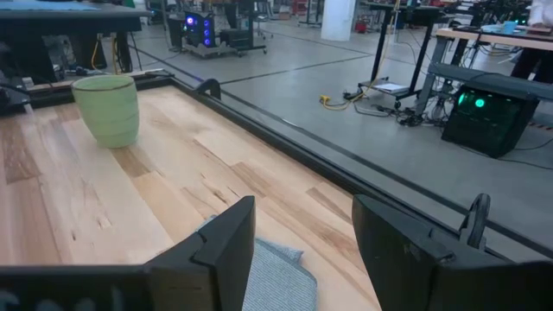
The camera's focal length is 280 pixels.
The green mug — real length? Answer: close to 12.3 centimetres
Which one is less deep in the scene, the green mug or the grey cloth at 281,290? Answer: It's the grey cloth.
